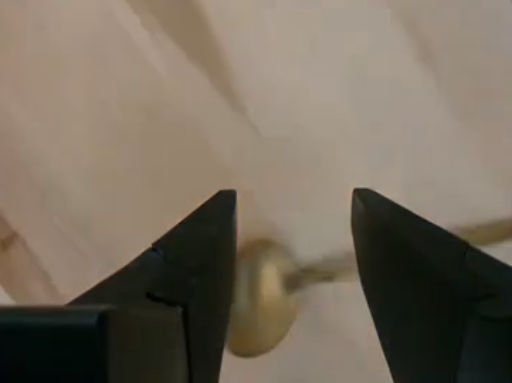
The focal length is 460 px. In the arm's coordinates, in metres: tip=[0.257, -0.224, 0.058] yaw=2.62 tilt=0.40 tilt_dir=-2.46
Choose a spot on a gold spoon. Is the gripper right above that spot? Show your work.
Gold spoon: at (265, 295)
Where the gripper would land: (256, 184)
Offset right in the picture ~ 0.003 m
Offset up in the picture ~ -0.044 m
Picture right, in the arm's axes = (cos(yaw), sin(yaw)) = (cos(2.62), sin(2.62)) = (-0.867, 0.498)
Picture up, in the arm's axes = (-sin(yaw), cos(yaw)) = (-0.498, -0.867)
Move = offset right * picture right + offset up * picture up = 0.003 * (-0.867, 0.498) + (-0.044) * (-0.498, -0.867) = (0.019, 0.040) m
Goal = tip + move = (0.257, -0.224) + (0.019, 0.040) = (0.276, -0.184) m
Distance to move = sqrt(0.019**2 + 0.040**2) = 0.044 m
Lined up (within 0.02 m)? 0.044 >= 0.02, so no
